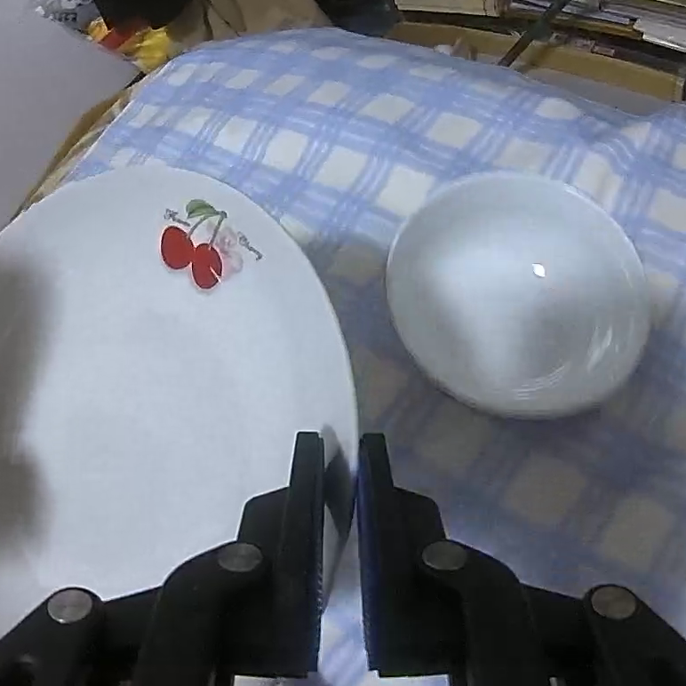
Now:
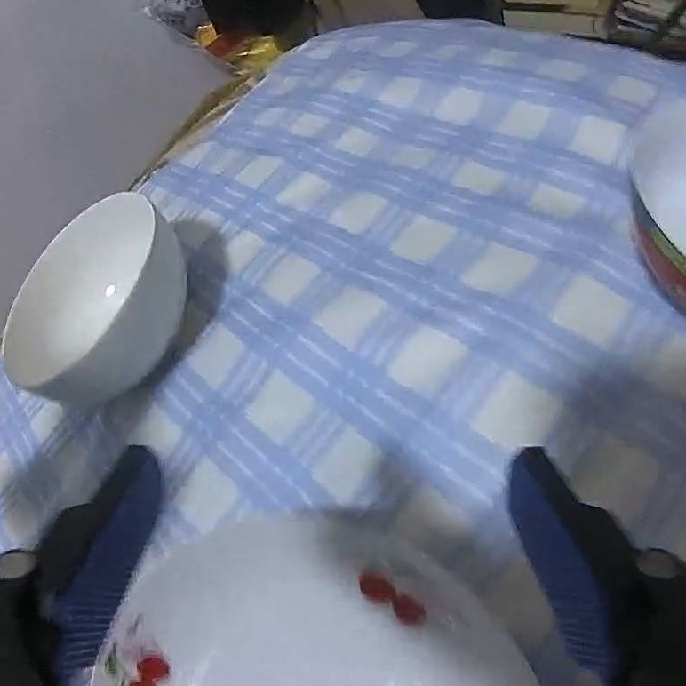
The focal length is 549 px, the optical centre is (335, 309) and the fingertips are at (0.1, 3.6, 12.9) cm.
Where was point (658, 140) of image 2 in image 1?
[447, 209]
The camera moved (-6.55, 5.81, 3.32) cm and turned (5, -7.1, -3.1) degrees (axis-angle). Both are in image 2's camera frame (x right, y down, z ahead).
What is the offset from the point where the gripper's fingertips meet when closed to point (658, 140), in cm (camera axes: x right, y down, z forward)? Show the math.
Match in image 1: (447, 209)
Lens distortion: too large to triangulate
Estimated depth ≈ 19.9 cm
Right of the camera ≈ 13.9 cm
Down from the camera ≈ -7.3 cm
Offset = (right, down, depth) - fingertips = (13.9, -7.3, 19.9) - (0.1, 3.6, 12.9) = (13.8, -10.9, 7.0) cm
Between the fingers? no
